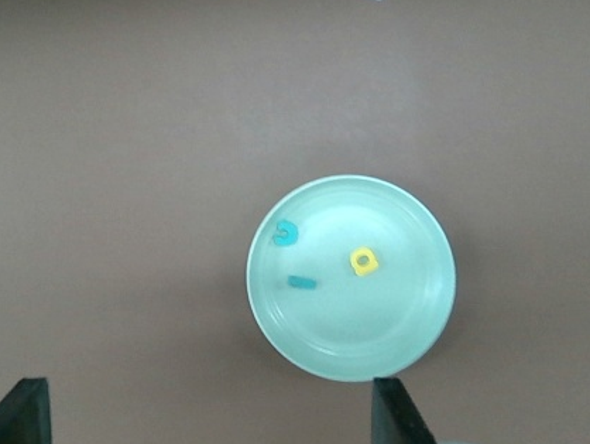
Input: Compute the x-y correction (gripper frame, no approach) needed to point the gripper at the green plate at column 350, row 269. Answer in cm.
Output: right by 11.3 cm, down by 5.7 cm
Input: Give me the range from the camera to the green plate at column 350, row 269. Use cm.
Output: 54.4 cm
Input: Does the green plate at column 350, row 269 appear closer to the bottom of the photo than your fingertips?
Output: no
